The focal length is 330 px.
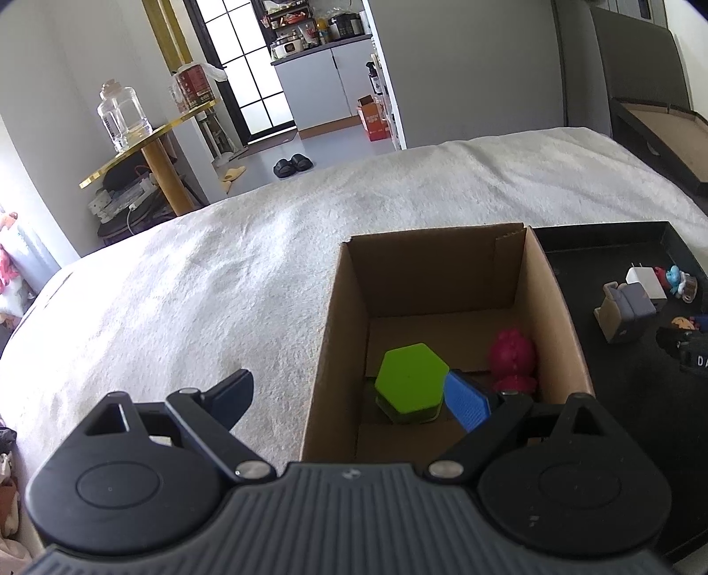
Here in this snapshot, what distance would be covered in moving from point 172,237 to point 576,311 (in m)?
0.76

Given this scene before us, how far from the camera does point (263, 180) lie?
207.0cm

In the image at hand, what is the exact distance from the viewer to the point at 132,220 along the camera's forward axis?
1.17 meters

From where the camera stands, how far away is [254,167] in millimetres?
2352

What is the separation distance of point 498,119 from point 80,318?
1.79 metres

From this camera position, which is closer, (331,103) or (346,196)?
(346,196)

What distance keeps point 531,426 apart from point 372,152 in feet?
6.68

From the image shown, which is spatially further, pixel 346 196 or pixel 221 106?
pixel 221 106

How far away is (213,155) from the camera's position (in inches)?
108.49

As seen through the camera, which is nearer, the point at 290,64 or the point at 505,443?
the point at 505,443

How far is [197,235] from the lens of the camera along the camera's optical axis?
632 mm

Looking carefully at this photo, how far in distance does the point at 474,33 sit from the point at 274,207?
1278 mm

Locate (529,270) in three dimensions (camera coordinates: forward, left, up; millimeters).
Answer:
(220, -136, 17)

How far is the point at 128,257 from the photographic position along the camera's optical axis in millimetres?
691

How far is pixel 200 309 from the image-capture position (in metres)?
0.42

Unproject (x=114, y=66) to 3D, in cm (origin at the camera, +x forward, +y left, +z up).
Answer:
(104.8, 119.5, 115.9)

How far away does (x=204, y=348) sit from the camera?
0.36 metres
